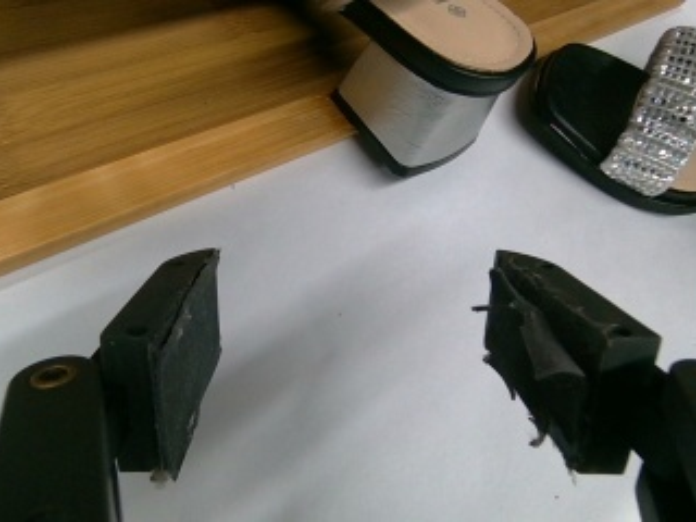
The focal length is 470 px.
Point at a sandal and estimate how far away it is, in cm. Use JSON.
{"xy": [451, 48], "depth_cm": 15.5}
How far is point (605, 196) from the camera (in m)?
0.237
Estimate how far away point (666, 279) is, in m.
0.224
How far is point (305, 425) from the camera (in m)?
0.155
